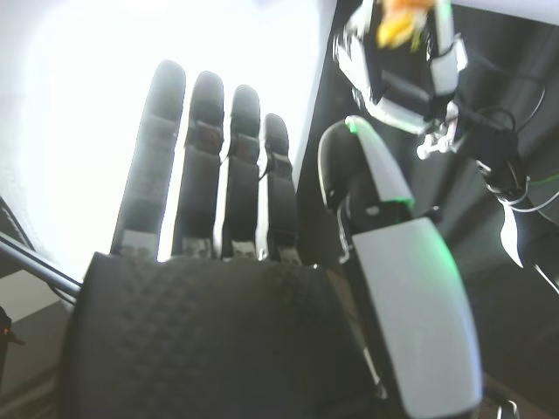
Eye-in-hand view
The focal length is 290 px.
Input: From the camera's point of view, is point (431, 189) more than 200 cm away? Answer yes or no.
Output: no
Input: From the camera's point of view, is point (452, 172) more than 60 cm away? Answer yes or no.
Output: yes
Input: From the camera's point of view, is point (455, 248) more than 200 cm away? Answer yes or no.
Output: no
